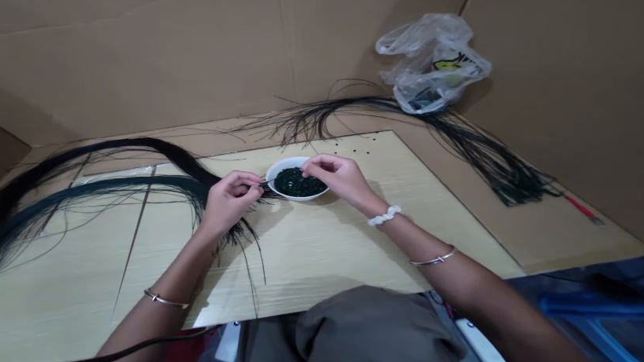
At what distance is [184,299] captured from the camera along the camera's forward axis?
0.958 feet

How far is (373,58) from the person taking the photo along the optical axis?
58.2cm

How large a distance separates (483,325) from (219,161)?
508 mm

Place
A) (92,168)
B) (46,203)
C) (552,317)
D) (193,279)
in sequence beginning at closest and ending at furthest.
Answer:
(193,279) < (46,203) < (92,168) < (552,317)

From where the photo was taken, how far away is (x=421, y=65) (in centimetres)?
61.3

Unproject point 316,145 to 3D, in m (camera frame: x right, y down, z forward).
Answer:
(-0.015, -0.106, 0.547)

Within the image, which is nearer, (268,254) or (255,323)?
(268,254)

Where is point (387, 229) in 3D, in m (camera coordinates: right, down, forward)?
(0.083, 0.085, 0.351)

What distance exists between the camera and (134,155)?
50.2 cm

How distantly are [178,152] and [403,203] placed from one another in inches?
19.00

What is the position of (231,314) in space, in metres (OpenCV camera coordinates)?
(-0.118, 0.225, 0.314)

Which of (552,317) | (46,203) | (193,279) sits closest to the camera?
(193,279)

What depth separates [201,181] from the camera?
46.9cm

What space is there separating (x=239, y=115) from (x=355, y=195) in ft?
1.505

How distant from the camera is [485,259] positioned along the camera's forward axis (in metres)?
0.384

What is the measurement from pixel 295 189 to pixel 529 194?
14.68 inches

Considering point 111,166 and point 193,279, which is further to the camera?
point 111,166

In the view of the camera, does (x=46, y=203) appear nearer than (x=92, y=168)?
Yes

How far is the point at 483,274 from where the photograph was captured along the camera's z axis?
12.42 inches

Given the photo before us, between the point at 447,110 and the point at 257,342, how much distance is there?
0.732m

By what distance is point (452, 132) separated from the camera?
584mm

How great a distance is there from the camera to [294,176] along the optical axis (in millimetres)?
471

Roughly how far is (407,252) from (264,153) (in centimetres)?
35.5
